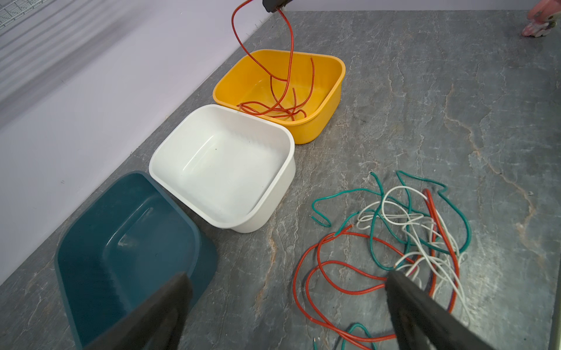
<question>Horizontal direction for moving the teal bin at 133,241 to the yellow bin at 244,85? (left/right)</question>
<answer>Right</answer>
<question>In the image, should the yellow bin at 244,85 move up or down to reach the teal bin at 133,241?</question>
<answer>Down</answer>
